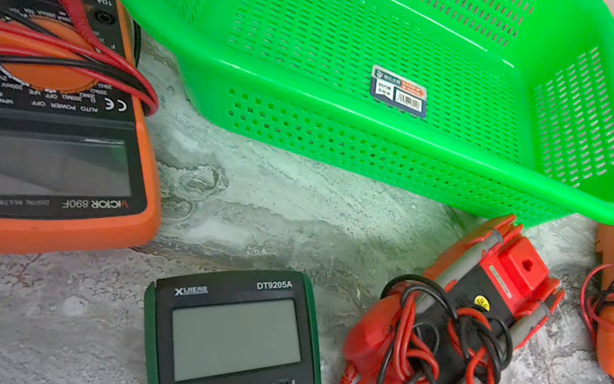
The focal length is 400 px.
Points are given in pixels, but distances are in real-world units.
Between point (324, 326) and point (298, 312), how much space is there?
0.034 meters

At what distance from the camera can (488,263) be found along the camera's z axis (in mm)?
254

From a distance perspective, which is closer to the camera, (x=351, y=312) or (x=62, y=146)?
(x=62, y=146)

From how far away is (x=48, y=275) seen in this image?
0.241m

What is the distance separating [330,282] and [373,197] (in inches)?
3.01

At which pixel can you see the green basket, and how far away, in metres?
[613,44], 0.337 metres

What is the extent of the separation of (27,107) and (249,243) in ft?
0.393

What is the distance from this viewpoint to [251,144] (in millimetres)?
308

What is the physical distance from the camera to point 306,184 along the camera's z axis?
304mm

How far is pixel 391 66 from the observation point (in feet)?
1.237

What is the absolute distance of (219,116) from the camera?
11.27 inches

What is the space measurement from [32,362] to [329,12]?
1.034 feet

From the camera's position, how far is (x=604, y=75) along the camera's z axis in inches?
12.98

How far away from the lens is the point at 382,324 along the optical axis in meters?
0.207

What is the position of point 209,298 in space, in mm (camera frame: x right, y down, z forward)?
(-49, 54, 224)

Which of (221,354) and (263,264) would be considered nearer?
(221,354)

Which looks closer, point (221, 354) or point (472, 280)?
point (221, 354)

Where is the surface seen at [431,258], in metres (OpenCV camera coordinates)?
(0.096, 0.048, 0.299)
